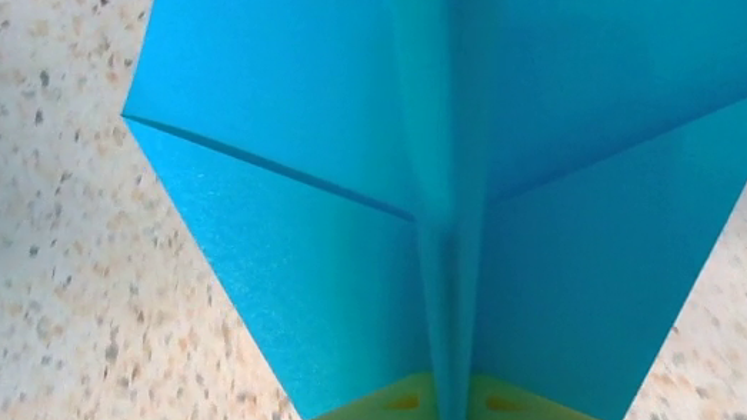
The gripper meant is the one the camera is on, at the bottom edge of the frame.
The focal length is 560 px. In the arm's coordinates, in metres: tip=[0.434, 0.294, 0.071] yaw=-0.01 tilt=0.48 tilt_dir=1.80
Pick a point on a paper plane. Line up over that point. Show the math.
Paper plane: at (572, 133)
Going straight down, the gripper lands at: (478, 324)
Gap right in the image ~ 0.020 m
Gap up in the image ~ 0.044 m
Image right, in the arm's axes = (cos(yaw), sin(yaw)) = (cos(-0.01), sin(-0.01)) = (1.000, -0.010)
Image up, in the arm's axes = (-sin(yaw), cos(yaw)) = (0.010, 1.000)
Move = gap right * image right + gap up * image up = 0.020 * (1.000, -0.010) + 0.044 * (0.010, 1.000) = (0.020, 0.044) m
Goal = tip + move = (0.434, 0.294) + (0.020, 0.044) = (0.454, 0.338) m
Length of the move = sqrt(0.020**2 + 0.044**2) = 0.048 m
Lined up already (within 0.02 m)? 0.048 >= 0.02, so no
